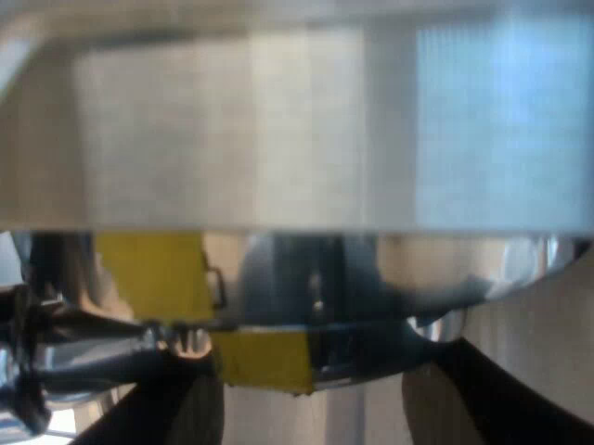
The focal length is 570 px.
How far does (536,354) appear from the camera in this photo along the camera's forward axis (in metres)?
0.164

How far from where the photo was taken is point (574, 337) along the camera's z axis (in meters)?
0.161

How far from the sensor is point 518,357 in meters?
0.165
